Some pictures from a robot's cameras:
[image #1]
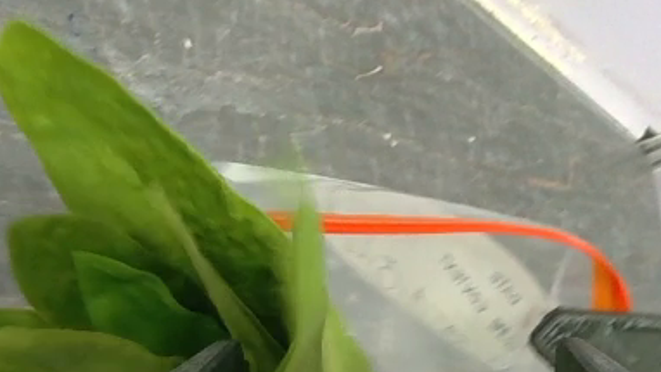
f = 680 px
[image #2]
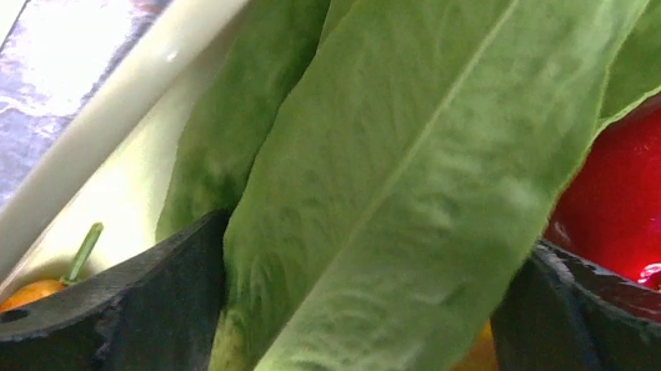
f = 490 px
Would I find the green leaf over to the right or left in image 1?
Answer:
Left
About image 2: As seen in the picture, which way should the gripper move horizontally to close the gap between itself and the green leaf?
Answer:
Right
